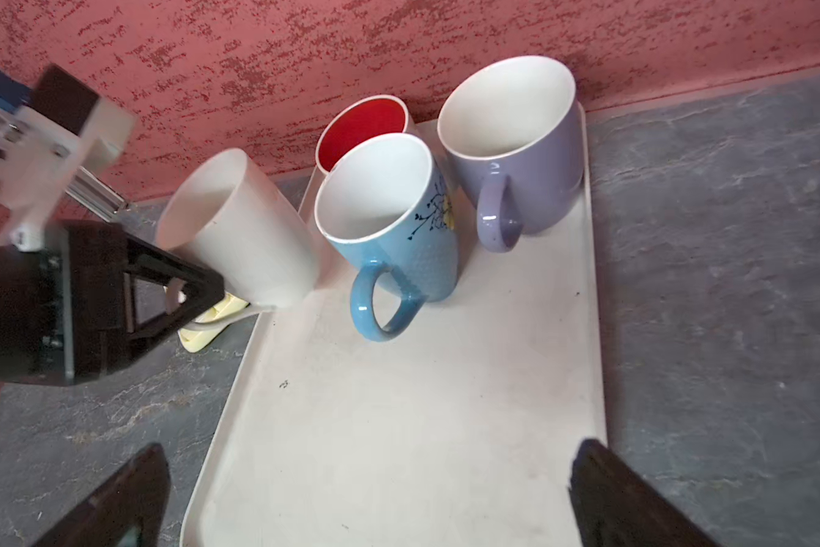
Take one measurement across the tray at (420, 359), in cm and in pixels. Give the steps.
Real span ≈ 27.2 cm
Opposite edges: (231, 392), (602, 392)
Span in the image = 602 - 231 = 371 px
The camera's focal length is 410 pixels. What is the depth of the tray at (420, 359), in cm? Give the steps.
Distance = focal length * real span / span in the image = 410 * 27.2 / 371 = 30.1 cm
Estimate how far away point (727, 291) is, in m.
0.231
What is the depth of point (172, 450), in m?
0.357
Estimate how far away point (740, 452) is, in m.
0.194
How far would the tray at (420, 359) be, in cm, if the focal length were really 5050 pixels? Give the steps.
Distance = focal length * real span / span in the image = 5050 * 27.2 / 371 = 370.2 cm
